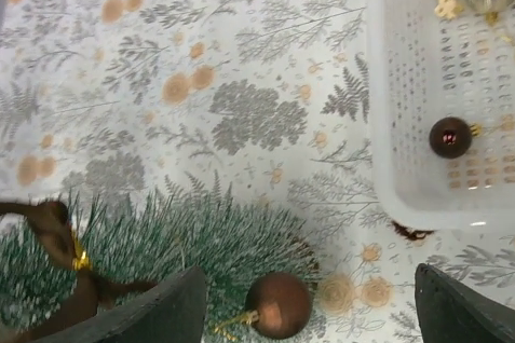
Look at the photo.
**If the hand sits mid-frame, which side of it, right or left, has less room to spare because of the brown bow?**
Left.

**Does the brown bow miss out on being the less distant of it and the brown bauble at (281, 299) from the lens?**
No.

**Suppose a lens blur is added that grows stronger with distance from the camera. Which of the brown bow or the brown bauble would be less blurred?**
The brown bow.

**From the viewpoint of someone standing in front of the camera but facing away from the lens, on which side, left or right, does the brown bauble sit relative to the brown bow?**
Right.

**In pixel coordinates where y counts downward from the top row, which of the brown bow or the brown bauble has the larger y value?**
The brown bauble.

